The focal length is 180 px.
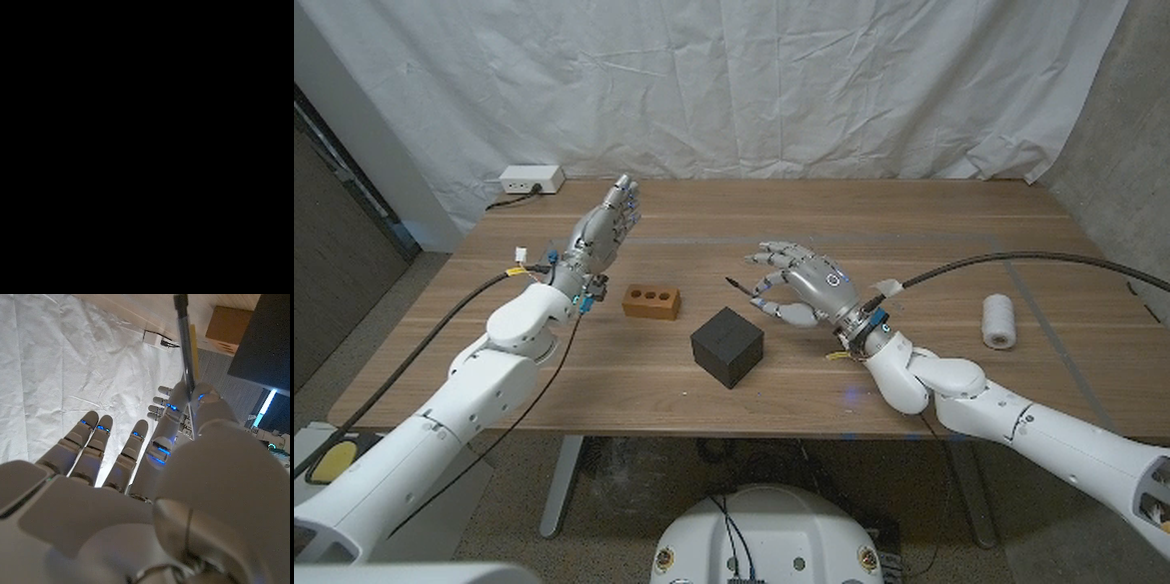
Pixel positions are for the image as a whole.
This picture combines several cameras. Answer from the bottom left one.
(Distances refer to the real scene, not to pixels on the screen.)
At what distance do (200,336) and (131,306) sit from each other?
21.0 cm

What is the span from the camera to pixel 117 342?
69.2 cm

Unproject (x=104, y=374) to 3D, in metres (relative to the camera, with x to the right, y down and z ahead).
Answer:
(-0.161, -0.234, 0.698)

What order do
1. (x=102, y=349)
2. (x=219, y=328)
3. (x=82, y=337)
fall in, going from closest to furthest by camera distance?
(x=219, y=328)
(x=82, y=337)
(x=102, y=349)

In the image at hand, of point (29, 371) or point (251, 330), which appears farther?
point (29, 371)

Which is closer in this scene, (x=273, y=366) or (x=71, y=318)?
(x=273, y=366)

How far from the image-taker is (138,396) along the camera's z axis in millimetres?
904

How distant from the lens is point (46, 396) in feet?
1.883

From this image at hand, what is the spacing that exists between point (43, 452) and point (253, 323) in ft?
2.288

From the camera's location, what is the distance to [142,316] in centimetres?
50.2

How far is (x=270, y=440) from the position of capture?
352mm

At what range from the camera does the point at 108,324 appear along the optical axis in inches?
25.07

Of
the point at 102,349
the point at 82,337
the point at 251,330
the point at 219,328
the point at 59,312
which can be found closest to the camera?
the point at 251,330

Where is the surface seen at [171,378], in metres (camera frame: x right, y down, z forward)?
(0.150, -0.328, 1.063)

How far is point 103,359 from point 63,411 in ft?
0.771

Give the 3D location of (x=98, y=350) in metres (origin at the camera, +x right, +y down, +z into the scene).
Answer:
(-0.168, -0.293, 0.642)

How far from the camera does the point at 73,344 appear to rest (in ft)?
1.874

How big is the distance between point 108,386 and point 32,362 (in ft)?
0.955

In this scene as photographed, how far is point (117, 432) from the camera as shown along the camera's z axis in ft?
2.965

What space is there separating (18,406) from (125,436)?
1.705 ft

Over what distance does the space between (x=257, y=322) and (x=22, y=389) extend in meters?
0.588

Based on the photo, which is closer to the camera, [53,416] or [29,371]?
[29,371]

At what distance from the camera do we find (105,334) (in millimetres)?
640
